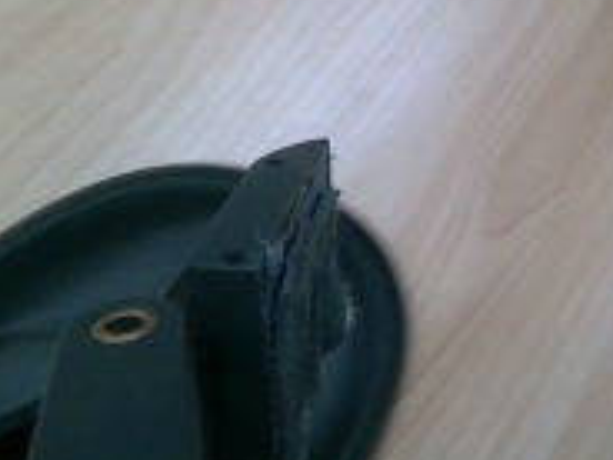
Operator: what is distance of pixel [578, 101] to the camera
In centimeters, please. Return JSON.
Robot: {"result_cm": 23.2}
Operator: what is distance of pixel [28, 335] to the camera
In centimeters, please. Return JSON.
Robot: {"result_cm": 20.7}
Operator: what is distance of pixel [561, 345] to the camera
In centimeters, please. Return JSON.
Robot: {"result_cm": 20.6}
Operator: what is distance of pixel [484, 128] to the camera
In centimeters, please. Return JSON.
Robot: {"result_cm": 22.8}
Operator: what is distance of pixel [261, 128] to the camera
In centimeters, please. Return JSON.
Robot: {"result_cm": 22.6}
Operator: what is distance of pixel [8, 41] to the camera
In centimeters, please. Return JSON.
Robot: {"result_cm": 23.3}
